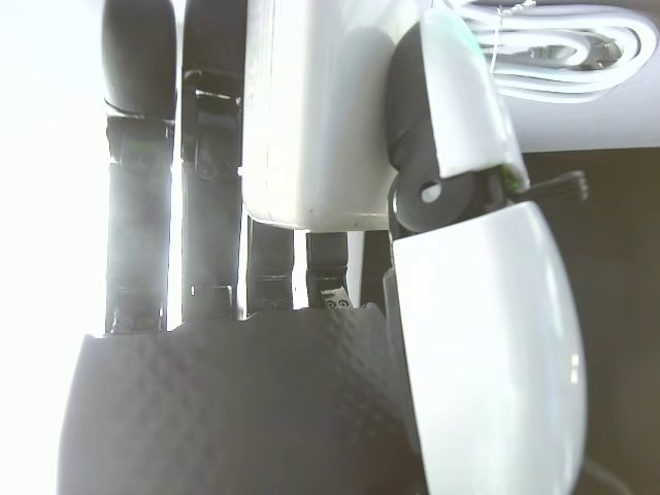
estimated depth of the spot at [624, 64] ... 8 in
